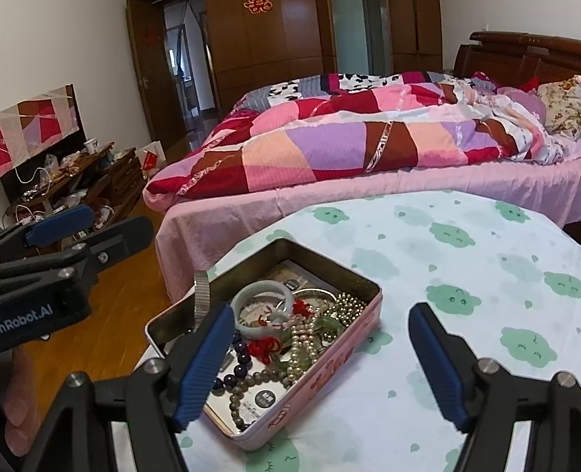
Query: Find the depth of the spot at (314, 20).
Result: 258.2 centimetres
Query: Need to know if the spot at (371, 29) is further from the camera than the spot at (390, 432). Yes or no?
Result: Yes
Query: please estimate depth for the spot at (286, 222)
Result: 46.8 centimetres
Query: In terms of distance to the camera, which is greater: the spot at (160, 261) or the spot at (491, 449)?
Result: The spot at (160, 261)
Query: Distance of the spot at (170, 220) from the lens?
Result: 91.3 centimetres
Query: Estimate the true distance between the spot at (491, 449) and the spot at (160, 261).
Result: 105.1 centimetres
